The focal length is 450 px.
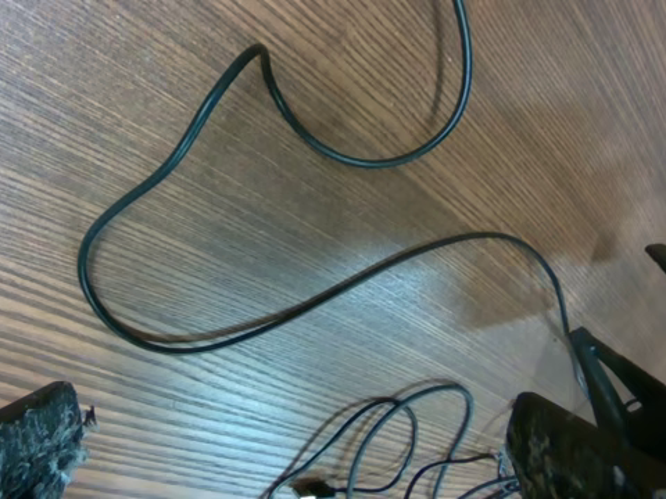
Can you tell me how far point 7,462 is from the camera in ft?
0.226

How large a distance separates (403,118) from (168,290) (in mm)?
130

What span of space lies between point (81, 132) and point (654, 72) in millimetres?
298

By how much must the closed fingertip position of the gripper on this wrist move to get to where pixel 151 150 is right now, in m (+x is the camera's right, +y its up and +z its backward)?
(-0.060, 0.071, -0.069)

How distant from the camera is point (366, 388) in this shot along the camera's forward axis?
0.289 metres

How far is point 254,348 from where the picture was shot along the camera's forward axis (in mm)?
231

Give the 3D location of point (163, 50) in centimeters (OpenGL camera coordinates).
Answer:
(-5.9, 6.9, -15.1)

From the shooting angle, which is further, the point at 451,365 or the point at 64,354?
the point at 451,365

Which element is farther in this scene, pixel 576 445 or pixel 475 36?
pixel 475 36

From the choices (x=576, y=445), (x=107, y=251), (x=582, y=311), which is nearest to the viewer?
(x=576, y=445)

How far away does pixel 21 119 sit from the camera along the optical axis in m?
0.141

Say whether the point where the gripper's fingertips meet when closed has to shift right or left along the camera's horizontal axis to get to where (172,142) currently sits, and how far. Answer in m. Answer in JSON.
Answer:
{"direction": "left", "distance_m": 0.053}

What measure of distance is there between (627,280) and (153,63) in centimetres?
37.2

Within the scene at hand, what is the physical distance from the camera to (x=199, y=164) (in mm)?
174

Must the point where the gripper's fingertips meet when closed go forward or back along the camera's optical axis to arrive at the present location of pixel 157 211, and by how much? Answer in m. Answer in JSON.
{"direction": "forward", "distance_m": 0.081}

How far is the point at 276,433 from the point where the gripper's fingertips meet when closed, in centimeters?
19.4

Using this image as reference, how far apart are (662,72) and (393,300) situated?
20.1 cm

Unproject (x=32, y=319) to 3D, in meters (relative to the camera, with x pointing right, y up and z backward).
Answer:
(-0.122, -0.028, -0.173)

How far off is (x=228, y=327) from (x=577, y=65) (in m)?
0.222

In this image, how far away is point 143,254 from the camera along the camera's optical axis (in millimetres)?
181

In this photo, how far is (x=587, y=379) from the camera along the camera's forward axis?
0.303m

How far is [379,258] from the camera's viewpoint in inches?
9.46

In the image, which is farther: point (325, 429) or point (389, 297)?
point (325, 429)

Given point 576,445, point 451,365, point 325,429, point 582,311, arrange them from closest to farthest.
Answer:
point 576,445
point 325,429
point 451,365
point 582,311

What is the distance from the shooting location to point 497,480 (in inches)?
17.48

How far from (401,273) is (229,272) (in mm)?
98

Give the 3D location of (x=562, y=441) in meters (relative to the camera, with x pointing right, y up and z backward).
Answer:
(0.040, -0.033, -0.080)
